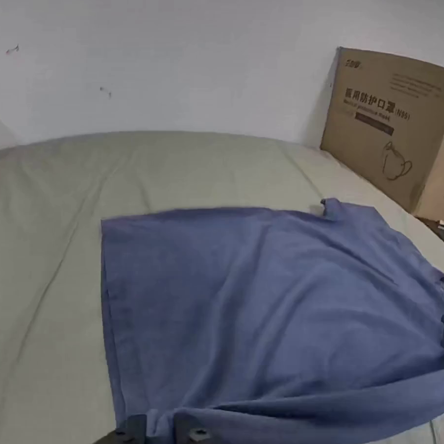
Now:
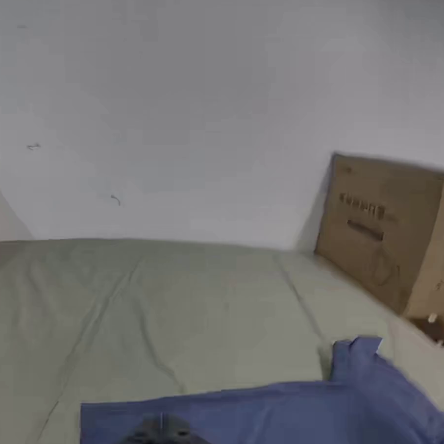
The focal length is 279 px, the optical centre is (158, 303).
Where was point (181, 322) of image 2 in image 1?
[185, 193]
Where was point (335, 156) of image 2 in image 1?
[340, 50]
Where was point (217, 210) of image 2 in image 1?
[215, 98]
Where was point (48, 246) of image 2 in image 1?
[37, 146]
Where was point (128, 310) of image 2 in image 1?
[127, 186]
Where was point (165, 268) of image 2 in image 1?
[164, 151]
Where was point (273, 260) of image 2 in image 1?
[277, 148]
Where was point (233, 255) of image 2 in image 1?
[235, 142]
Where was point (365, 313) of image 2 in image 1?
[376, 202]
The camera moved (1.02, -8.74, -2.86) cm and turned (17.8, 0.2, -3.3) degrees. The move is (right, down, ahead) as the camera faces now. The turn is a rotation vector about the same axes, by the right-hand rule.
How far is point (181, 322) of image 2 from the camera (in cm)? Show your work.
Match in image 1: (185, 193)
Lens distortion: too large to triangulate
Depth by eye: about 60.6 cm
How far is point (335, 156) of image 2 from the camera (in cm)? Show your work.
Match in image 1: (340, 50)
Lens distortion: too large to triangulate
Depth by eye: about 95.9 cm
